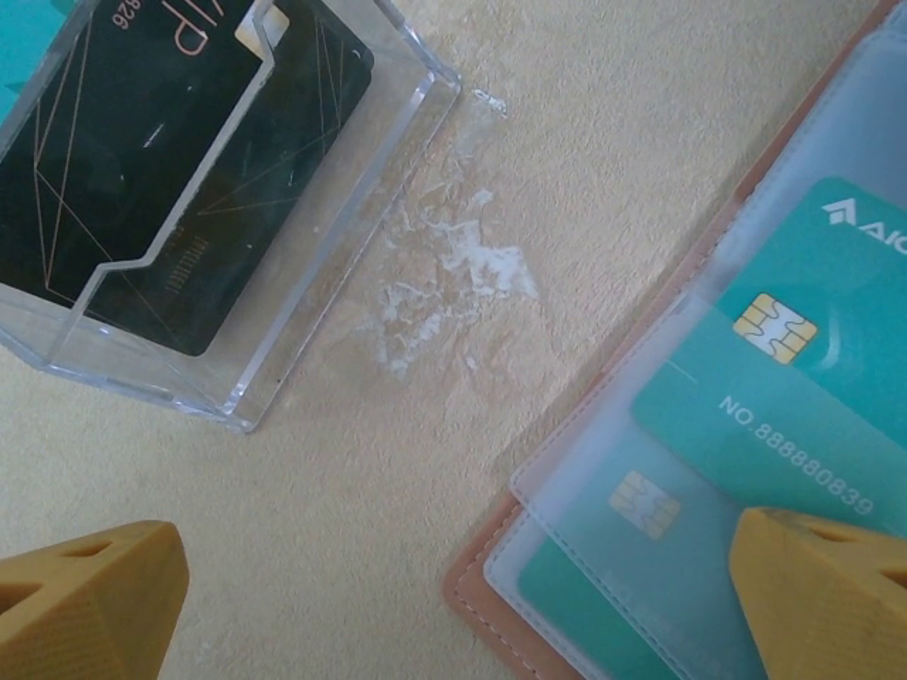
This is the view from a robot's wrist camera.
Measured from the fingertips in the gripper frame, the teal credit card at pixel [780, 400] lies 57 millimeters to the right, 20 millimeters up and 12 millimeters forward.
